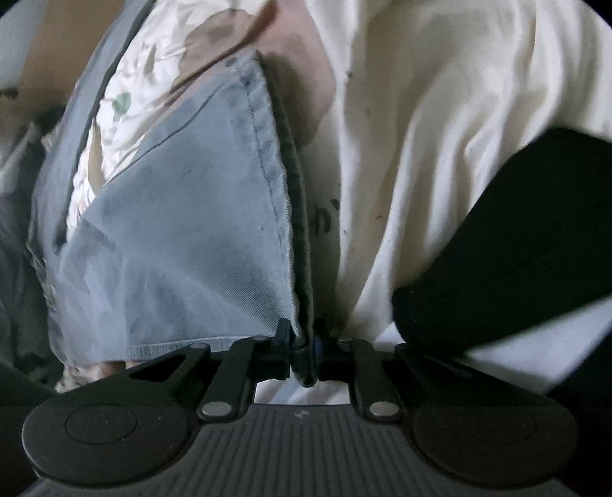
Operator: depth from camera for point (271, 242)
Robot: roughly 14.0 cm
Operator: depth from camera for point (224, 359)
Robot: roughly 8.0 cm
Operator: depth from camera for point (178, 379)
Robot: roughly 6.4 cm
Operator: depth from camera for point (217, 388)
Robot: roughly 6.4 cm
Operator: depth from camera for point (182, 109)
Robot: roughly 15.9 cm
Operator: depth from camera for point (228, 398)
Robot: roughly 6.0 cm
